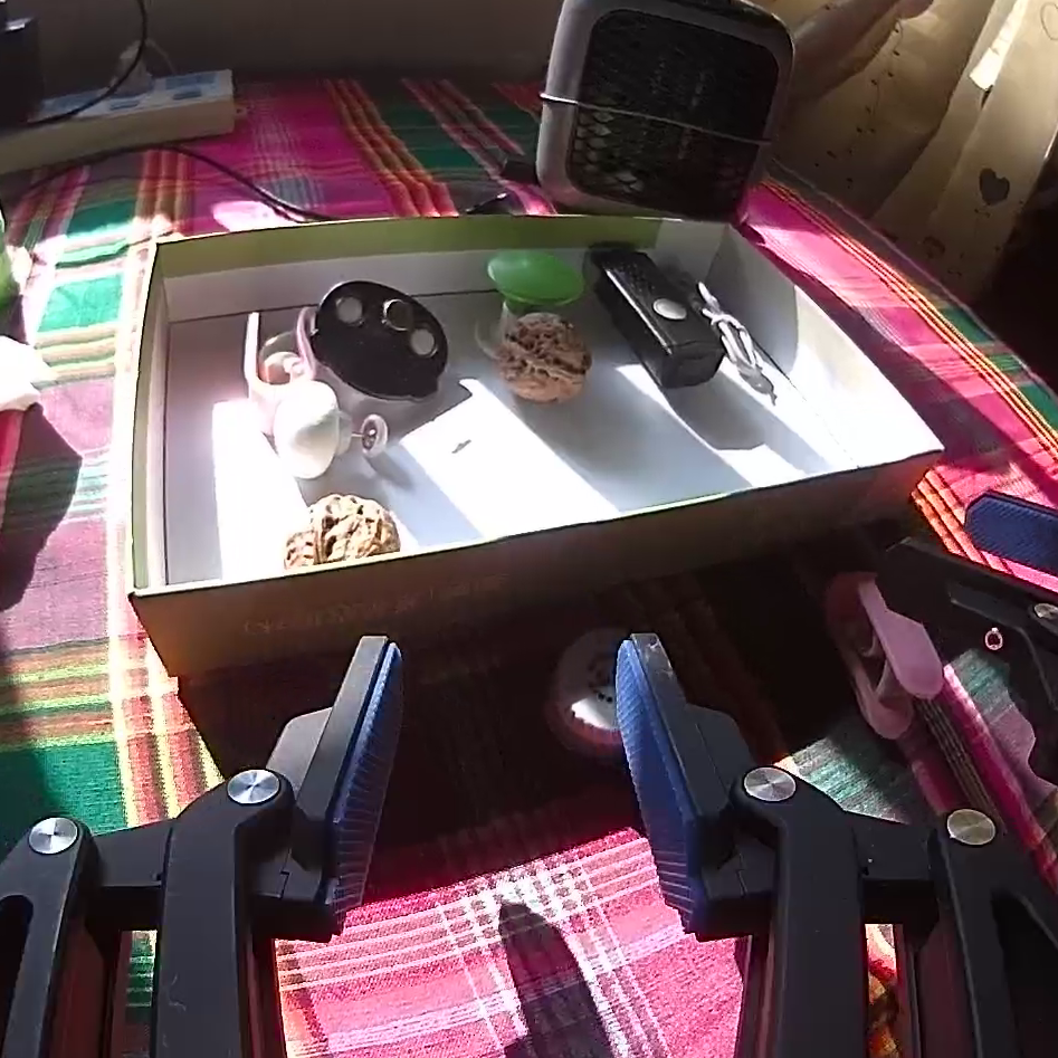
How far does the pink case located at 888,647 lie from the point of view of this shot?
16.0 cm or so.
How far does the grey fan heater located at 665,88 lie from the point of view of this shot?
28.2 cm or so.
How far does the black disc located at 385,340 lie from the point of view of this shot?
21.6 cm or so.
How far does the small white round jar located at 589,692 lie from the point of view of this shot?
14.6 cm or so.
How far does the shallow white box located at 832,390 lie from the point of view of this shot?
24.6 cm or so.
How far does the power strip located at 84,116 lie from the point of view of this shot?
32.0 cm or so.
